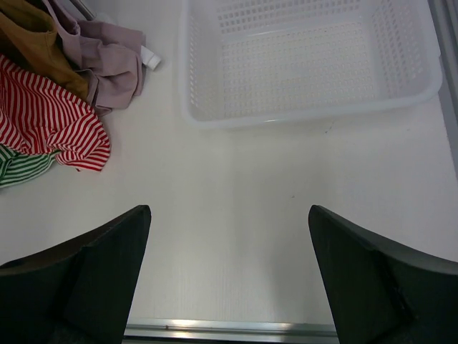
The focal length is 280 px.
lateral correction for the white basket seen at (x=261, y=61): 59 mm right
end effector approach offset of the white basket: 413 mm
